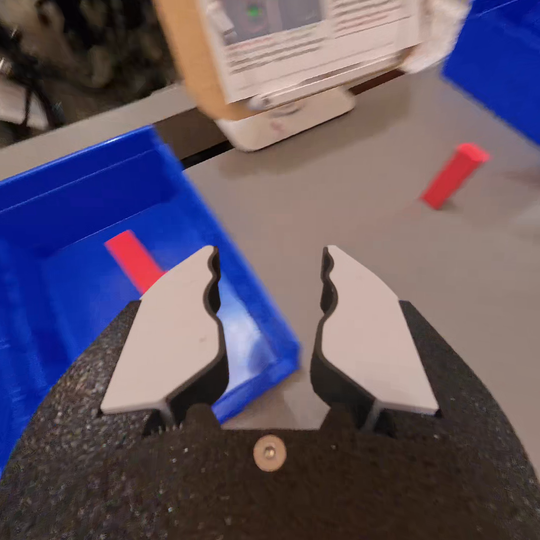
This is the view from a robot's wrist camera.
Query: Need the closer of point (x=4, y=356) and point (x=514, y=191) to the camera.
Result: Point (x=4, y=356).
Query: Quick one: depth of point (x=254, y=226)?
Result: 36.3 cm.
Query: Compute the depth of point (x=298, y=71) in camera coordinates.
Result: 31.2 cm.
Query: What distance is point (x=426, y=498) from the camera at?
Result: 4.3 cm.
